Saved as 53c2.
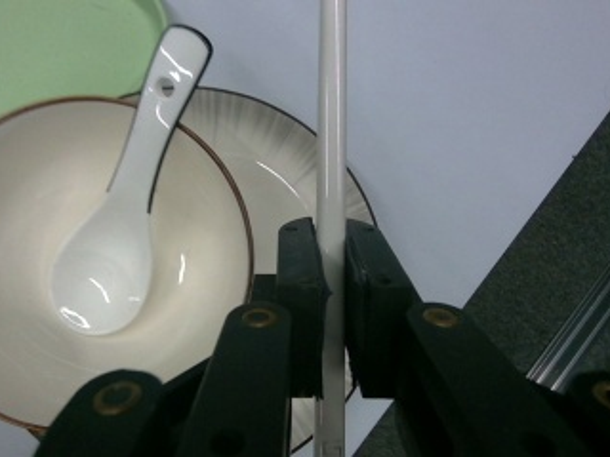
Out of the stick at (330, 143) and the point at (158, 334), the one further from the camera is the point at (158, 334).
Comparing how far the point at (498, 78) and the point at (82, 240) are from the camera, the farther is the point at (498, 78).
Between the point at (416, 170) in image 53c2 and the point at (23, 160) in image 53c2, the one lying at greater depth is the point at (416, 170) in image 53c2.
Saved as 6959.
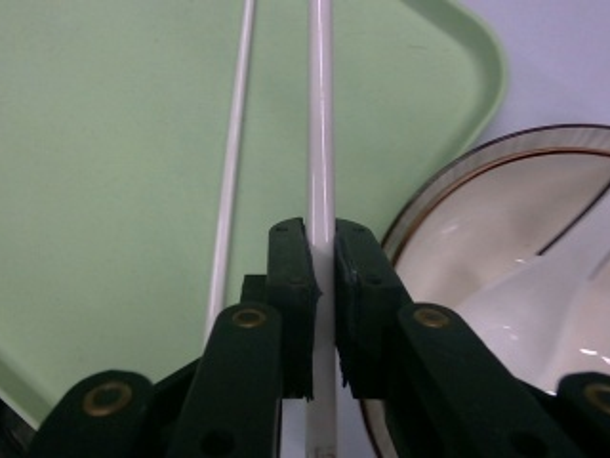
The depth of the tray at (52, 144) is 191 millimeters.
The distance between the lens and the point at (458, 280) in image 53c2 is 235 millimeters.
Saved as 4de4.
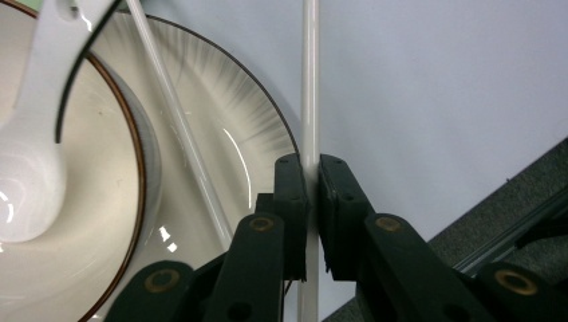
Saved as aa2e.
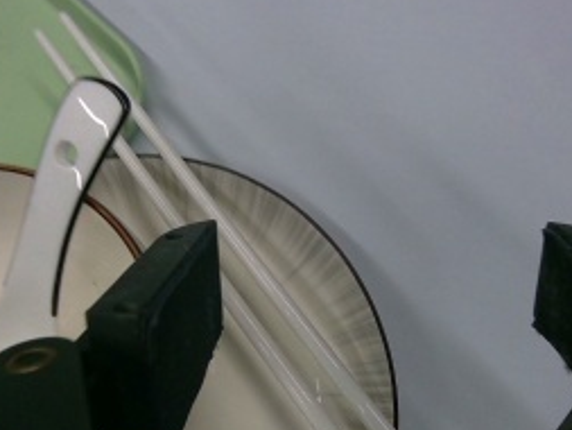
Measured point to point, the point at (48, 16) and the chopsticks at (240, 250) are 142 millimeters apart.
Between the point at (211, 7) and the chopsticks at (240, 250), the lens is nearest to the chopsticks at (240, 250).
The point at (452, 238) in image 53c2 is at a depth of 236 millimeters.
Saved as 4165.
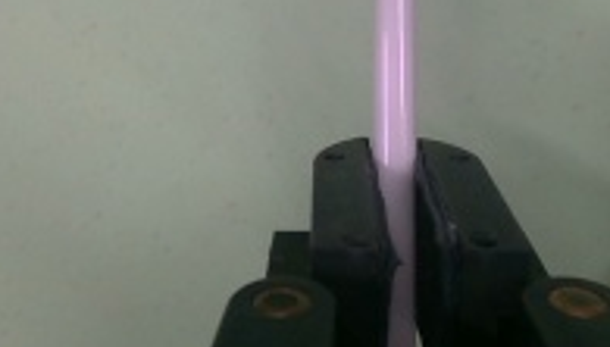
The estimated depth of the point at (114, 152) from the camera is 137 millimeters.
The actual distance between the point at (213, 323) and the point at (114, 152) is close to 39 millimeters.
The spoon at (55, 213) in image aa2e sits 136 millimeters from the camera.
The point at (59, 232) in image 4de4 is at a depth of 135 millimeters.
